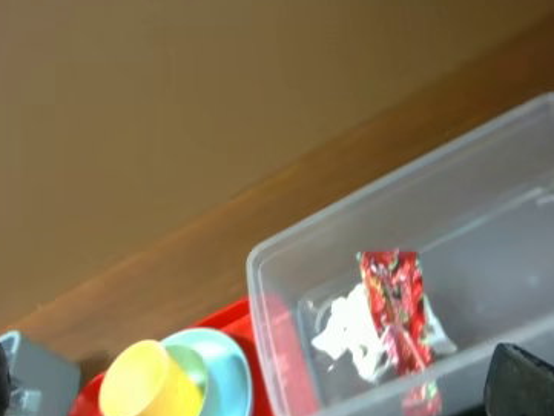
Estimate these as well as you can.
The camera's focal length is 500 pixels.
Q: Under 8 inches from my fingertips to the yellow cup at pixel (151,399)?
A) No B) Yes
A: A
